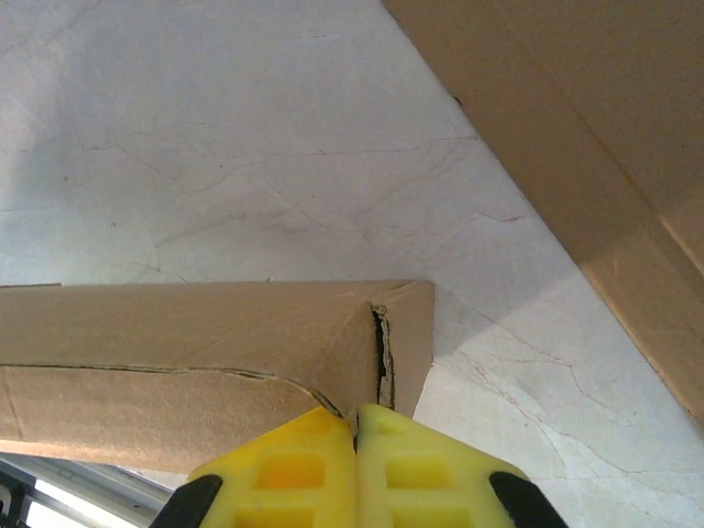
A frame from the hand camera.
Does the gap between the lens and point (536, 462) exceed 40 centimetres? -> Nope.
Does the gap between the lens and point (529, 168) exceed 50 centimetres? -> Nope.
Does the gap between the lens and point (310, 128) exceed 20 centimetres? -> Yep.
Does the gap between the lens and point (595, 254) exceed 53 centimetres? -> Nope.
Does the gap between the lens and point (146, 156) exceed 65 centimetres? -> Nope.
